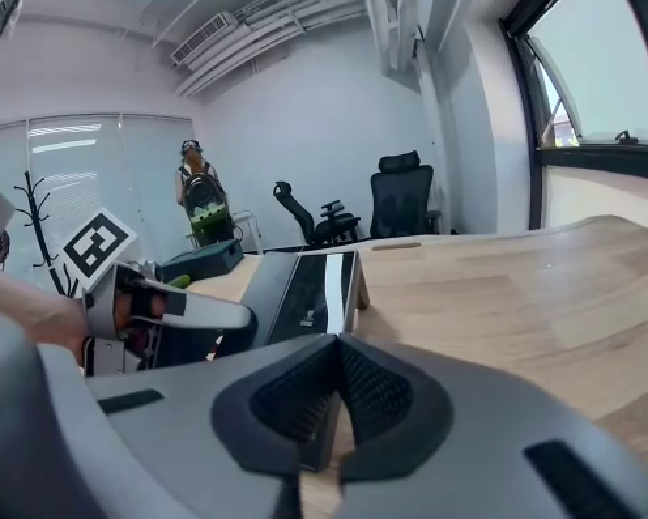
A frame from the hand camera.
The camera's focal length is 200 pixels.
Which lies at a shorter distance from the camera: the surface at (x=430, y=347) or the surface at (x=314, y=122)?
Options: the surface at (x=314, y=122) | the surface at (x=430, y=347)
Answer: the surface at (x=430, y=347)
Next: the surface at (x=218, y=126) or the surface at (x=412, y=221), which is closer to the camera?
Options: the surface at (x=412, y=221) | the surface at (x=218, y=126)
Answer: the surface at (x=412, y=221)
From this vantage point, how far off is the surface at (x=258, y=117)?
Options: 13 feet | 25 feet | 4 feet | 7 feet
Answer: 7 feet
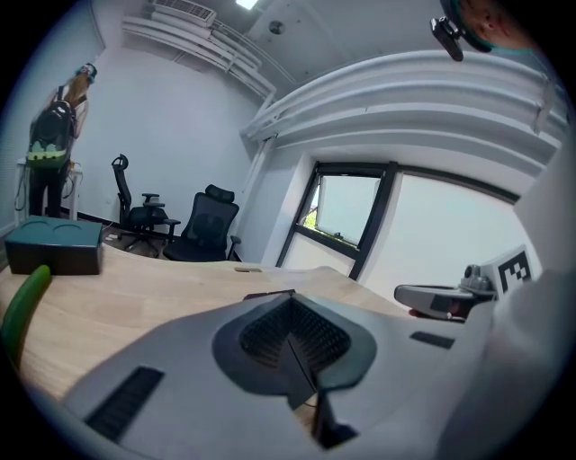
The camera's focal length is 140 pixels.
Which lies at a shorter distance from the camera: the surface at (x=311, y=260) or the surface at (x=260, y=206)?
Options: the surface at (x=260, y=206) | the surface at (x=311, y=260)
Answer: the surface at (x=311, y=260)
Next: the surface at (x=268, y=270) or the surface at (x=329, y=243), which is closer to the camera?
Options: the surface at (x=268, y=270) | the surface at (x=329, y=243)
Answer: the surface at (x=268, y=270)
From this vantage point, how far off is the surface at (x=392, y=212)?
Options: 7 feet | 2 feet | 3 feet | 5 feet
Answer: 3 feet
